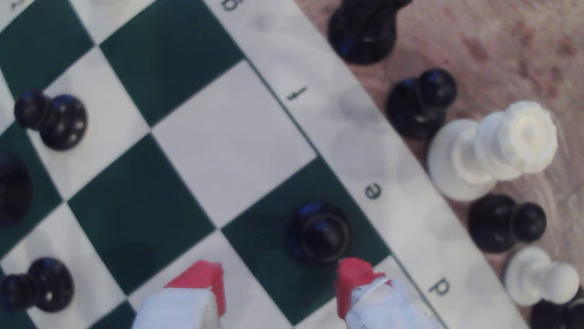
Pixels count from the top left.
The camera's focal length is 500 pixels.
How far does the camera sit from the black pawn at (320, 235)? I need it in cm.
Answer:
12.0 centimeters.
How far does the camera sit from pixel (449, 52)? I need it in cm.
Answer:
15.5 centimeters.
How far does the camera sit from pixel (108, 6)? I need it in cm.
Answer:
15.7 centimeters.
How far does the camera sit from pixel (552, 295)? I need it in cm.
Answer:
12.0 centimeters.
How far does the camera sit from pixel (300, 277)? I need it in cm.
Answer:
14.6 centimeters.
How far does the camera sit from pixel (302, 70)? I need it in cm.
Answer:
15.4 centimeters.
